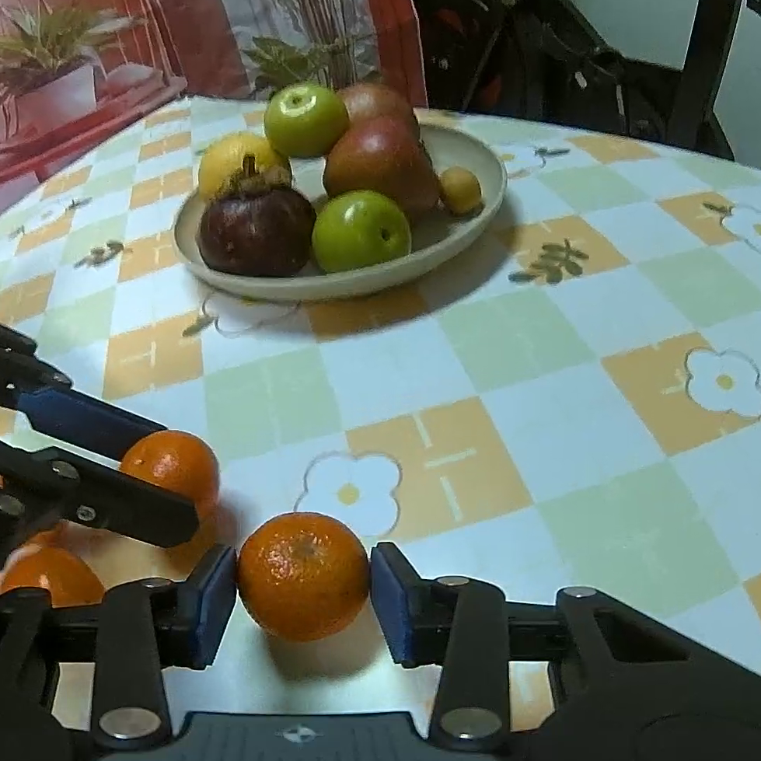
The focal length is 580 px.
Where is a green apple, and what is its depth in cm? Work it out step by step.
Position in the image: (361, 229)
Edges: (312, 238), (407, 219)
Span in pixels = √((407 - 312)² + (238 - 219)²) = 97 px
True span ≈ 4.5 cm
Depth = focal length · true span / span in pixels = 580 · 4.5 / 97 = 26.9 cm
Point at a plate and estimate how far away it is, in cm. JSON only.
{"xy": [443, 148], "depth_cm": 33.4}
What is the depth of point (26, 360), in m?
0.190
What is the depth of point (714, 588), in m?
0.143
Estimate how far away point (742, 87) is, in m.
0.723
